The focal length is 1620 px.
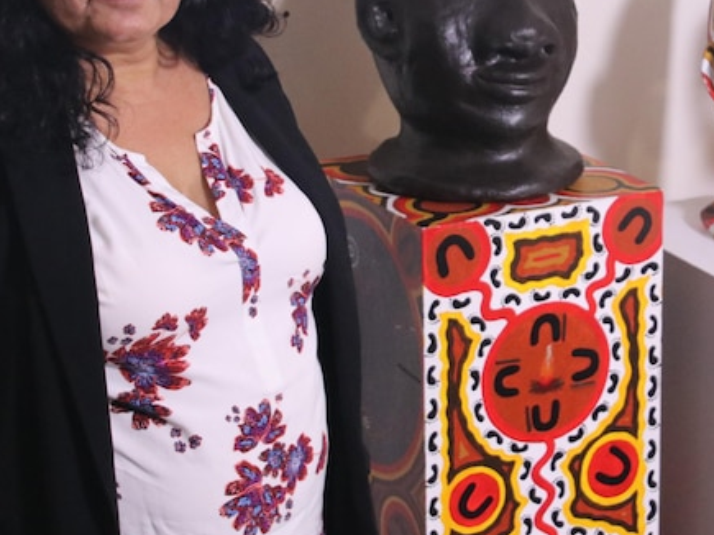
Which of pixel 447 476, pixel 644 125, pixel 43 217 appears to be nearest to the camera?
pixel 43 217

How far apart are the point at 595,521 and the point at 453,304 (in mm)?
343

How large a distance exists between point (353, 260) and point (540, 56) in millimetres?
342

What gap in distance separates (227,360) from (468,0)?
1.78ft

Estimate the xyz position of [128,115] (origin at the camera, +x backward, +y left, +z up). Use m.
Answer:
(-1.47, 0.21, 0.14)

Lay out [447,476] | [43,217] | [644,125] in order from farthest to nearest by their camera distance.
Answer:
1. [644,125]
2. [447,476]
3. [43,217]

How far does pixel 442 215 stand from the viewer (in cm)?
176

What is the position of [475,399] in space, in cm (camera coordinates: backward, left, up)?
(-180, -13, -15)

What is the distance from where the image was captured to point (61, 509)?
4.48 feet

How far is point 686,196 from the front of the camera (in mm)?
2399

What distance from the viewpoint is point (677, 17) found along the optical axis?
2.30 metres

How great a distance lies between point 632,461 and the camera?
190 cm

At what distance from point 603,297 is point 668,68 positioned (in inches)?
24.2

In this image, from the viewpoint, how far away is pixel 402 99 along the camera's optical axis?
6.00 ft

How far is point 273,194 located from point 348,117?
680mm

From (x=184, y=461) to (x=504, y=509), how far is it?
55 centimetres

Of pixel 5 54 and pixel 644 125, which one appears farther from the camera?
pixel 644 125

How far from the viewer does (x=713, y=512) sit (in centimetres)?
199

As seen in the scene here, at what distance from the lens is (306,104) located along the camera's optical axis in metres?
2.13

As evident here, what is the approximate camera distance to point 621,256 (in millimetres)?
1825

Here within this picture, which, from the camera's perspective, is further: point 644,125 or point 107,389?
point 644,125

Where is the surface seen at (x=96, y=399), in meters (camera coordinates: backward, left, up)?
(-1.36, 0.22, -0.11)
